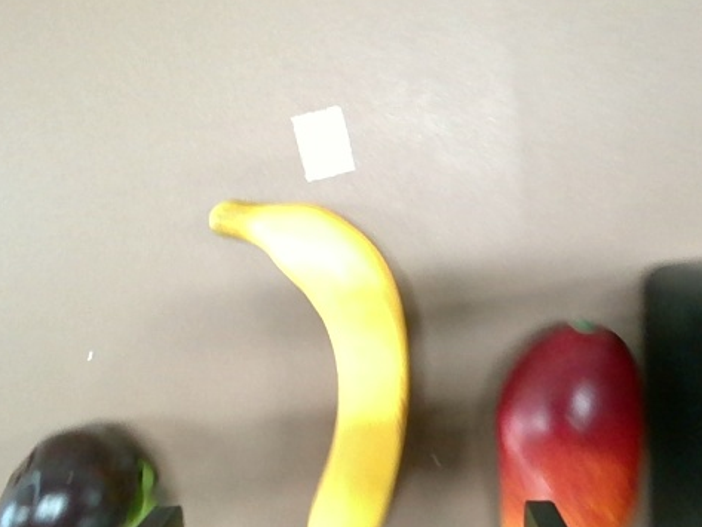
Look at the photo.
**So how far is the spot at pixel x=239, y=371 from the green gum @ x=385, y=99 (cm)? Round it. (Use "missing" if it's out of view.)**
missing

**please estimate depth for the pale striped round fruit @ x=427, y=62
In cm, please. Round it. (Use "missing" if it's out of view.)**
missing

